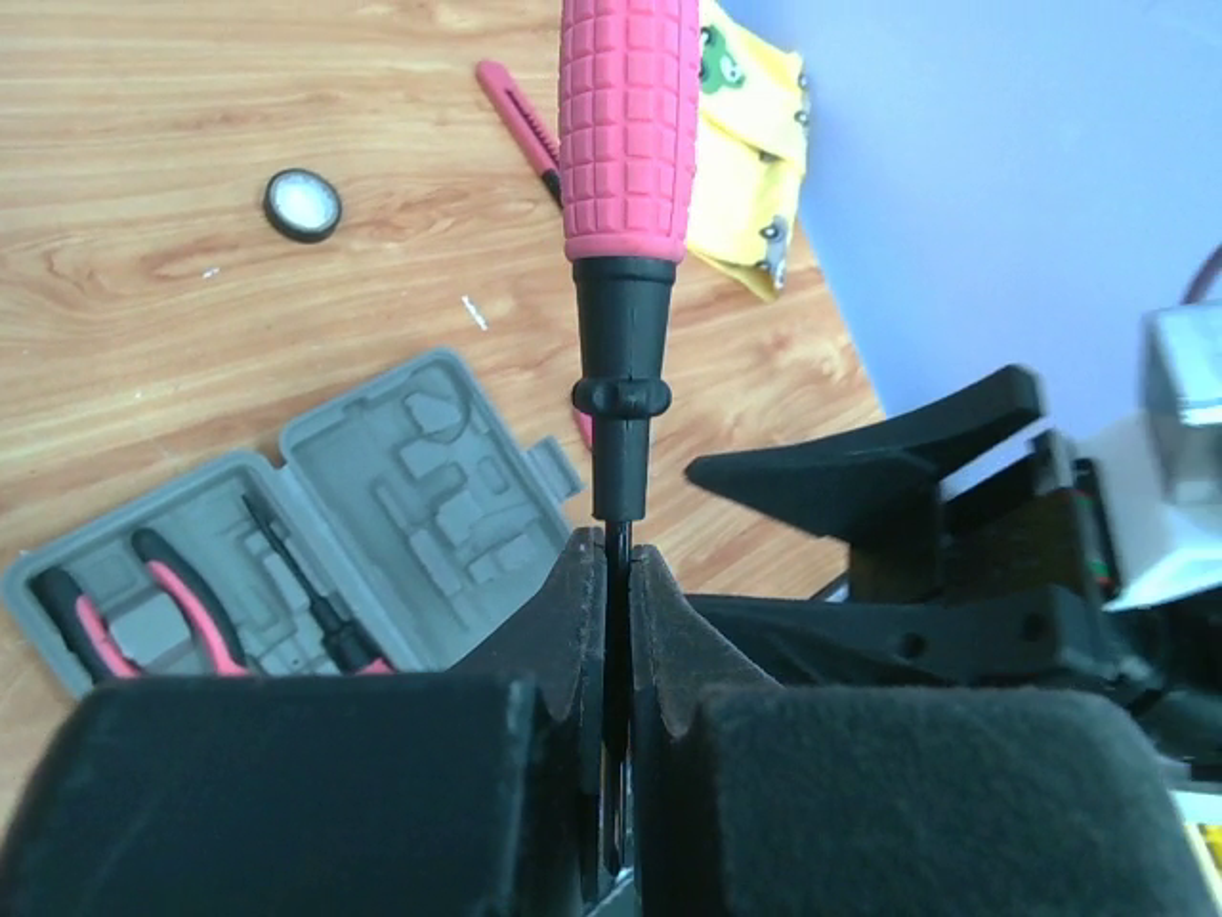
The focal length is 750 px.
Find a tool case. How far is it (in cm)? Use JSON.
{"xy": [409, 507], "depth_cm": 43.4}
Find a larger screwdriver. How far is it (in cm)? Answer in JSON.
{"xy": [631, 52], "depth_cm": 10.7}
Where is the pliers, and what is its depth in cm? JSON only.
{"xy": [73, 612], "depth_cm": 32.0}
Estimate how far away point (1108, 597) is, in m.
0.203
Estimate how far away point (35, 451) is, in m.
0.347
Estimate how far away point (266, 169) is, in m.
0.441
